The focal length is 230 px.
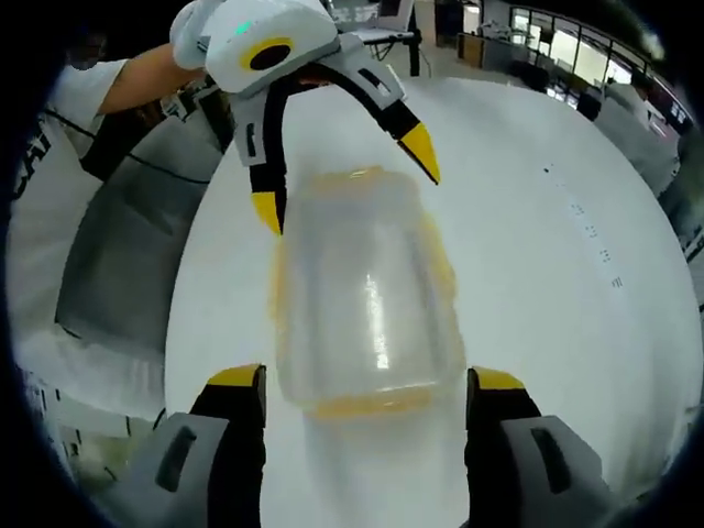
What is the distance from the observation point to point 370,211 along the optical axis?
0.26 meters

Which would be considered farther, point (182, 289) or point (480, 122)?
point (480, 122)

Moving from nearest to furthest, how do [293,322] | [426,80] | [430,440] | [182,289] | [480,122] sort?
[430,440] < [293,322] < [182,289] < [480,122] < [426,80]

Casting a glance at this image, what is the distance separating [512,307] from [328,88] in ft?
2.25

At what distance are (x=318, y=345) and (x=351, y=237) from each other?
117mm

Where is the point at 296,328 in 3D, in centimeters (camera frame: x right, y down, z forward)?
(-6.0, 5.6, 20.6)

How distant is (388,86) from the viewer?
4.70 inches

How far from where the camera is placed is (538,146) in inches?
11.97

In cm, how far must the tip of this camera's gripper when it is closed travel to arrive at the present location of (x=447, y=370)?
8.0

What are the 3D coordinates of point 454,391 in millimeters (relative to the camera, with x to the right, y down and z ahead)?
(77, 101, 162)

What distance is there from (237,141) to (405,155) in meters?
0.24

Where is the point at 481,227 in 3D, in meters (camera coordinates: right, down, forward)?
(0.133, -0.045, 0.232)

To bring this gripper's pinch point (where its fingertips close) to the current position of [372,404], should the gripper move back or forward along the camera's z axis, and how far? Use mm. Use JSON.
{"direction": "forward", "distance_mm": 39}

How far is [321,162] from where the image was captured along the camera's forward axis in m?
0.32

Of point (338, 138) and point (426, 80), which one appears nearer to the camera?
point (338, 138)

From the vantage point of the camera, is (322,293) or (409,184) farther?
(409,184)

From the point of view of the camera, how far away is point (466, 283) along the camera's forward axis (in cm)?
20.5

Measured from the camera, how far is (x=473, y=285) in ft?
0.67

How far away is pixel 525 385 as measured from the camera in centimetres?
15.0

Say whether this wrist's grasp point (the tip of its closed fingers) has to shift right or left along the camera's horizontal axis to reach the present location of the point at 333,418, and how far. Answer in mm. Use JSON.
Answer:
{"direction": "left", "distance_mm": 34}

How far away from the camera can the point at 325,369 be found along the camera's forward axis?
18.6cm

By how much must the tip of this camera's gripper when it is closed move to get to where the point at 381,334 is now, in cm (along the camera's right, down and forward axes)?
(0.6, 0.2, 6.7)

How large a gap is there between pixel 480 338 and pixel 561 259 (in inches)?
5.93

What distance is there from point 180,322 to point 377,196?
0.29 metres

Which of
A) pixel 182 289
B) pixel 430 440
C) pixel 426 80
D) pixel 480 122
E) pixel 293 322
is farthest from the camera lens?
pixel 426 80

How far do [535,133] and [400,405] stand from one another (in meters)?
0.54

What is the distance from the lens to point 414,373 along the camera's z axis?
17.5 cm
